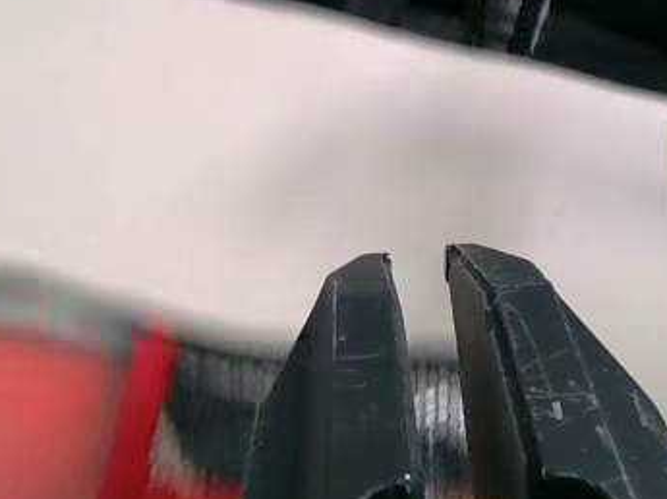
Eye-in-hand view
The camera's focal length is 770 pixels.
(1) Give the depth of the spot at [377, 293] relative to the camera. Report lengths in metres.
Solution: 0.083 m
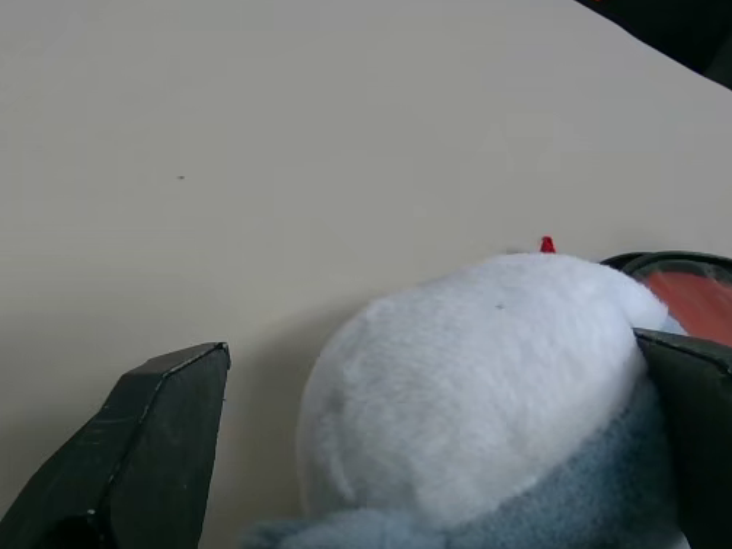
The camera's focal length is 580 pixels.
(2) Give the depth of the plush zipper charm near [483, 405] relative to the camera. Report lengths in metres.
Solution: 0.080 m
